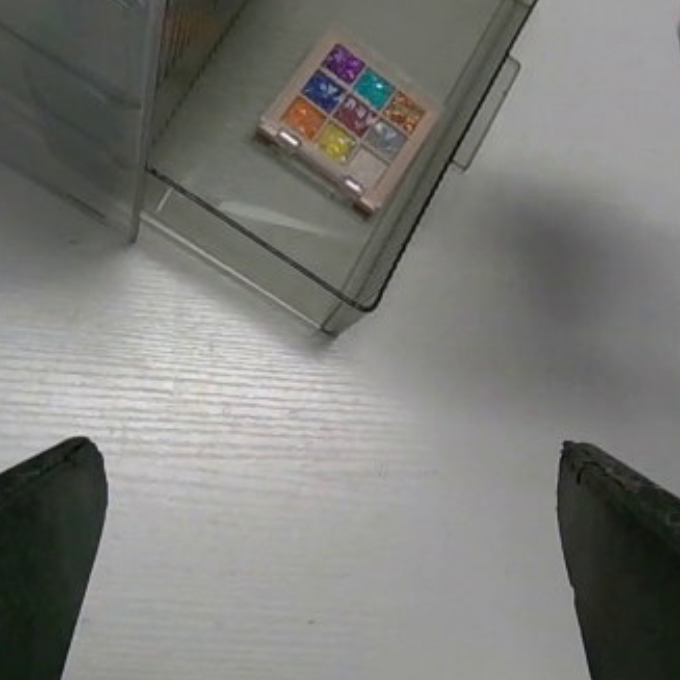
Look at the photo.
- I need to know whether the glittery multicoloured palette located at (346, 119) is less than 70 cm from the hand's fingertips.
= Yes.
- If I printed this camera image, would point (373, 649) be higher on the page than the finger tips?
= No.
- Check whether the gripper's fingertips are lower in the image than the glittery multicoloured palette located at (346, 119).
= Yes.
